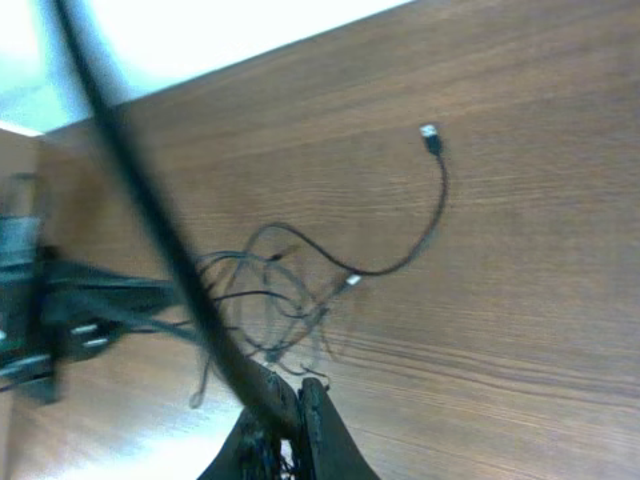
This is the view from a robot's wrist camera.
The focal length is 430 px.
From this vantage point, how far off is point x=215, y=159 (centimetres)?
66.0 cm

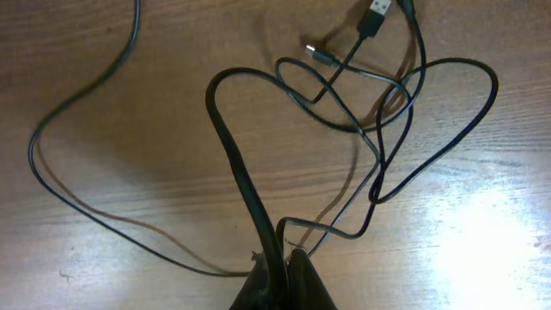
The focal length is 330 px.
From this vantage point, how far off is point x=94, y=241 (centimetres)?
36.4 cm

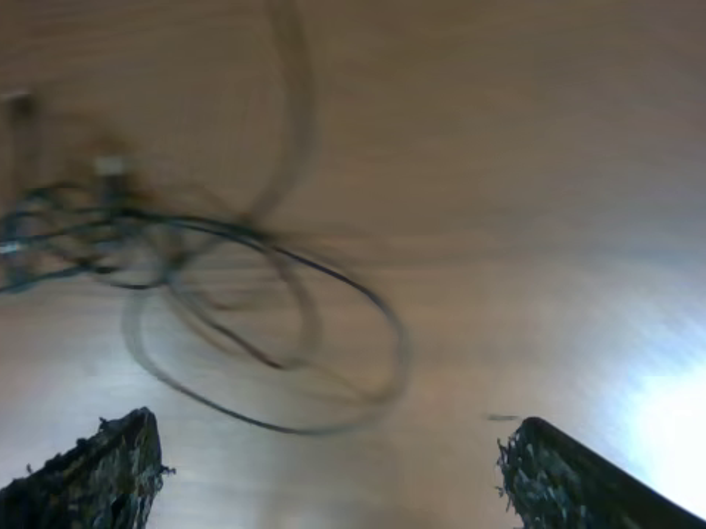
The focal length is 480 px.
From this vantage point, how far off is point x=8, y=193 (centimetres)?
36.3 cm

